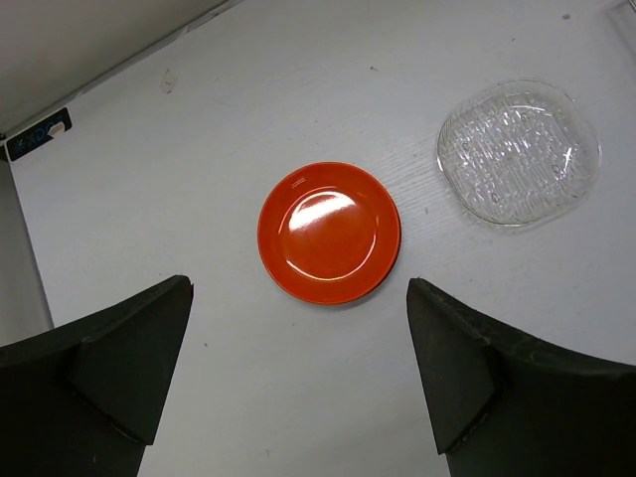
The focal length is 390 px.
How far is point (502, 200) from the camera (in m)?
0.402
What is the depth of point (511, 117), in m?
0.408
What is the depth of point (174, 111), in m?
0.499
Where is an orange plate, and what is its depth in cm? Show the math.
Position in the image: (330, 234)
Edges: (258, 233), (399, 233)
Apparent span = 399 − 258 = 141 px
Actual span ≈ 15.0 cm
Depth = focal length × actual span / apparent span = 390 × 15.0 / 141 = 41.5 cm
